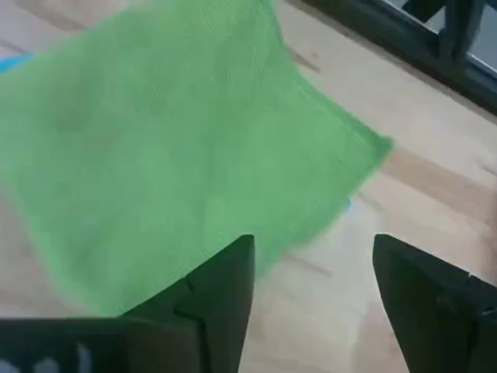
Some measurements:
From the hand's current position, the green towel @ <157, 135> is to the left.
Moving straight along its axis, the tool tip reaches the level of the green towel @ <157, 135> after 97 mm.
